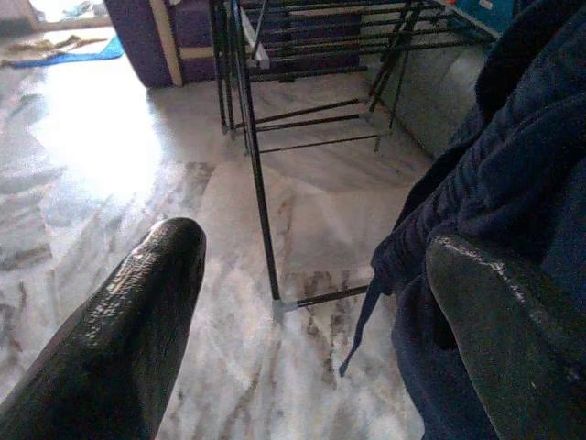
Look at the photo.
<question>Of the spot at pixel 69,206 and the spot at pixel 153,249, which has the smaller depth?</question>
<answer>spot at pixel 153,249</answer>
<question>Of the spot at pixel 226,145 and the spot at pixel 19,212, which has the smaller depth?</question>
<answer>spot at pixel 19,212</answer>
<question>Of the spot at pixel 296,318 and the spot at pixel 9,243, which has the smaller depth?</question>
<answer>spot at pixel 296,318</answer>
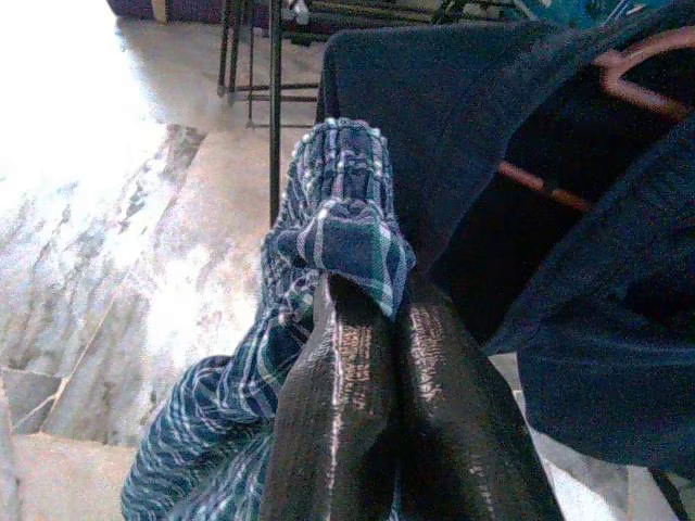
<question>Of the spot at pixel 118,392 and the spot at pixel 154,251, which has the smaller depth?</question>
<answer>spot at pixel 118,392</answer>
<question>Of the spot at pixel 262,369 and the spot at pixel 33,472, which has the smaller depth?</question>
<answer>spot at pixel 262,369</answer>
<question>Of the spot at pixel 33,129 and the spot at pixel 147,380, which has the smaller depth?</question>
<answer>spot at pixel 147,380</answer>
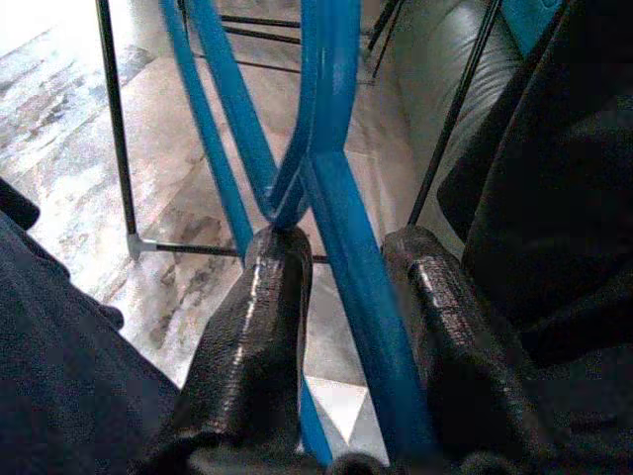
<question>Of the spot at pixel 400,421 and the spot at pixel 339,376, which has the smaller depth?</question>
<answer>spot at pixel 400,421</answer>
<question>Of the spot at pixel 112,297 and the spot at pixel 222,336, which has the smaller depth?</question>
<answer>spot at pixel 222,336</answer>
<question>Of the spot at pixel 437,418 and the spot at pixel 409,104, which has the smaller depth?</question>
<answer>spot at pixel 437,418</answer>
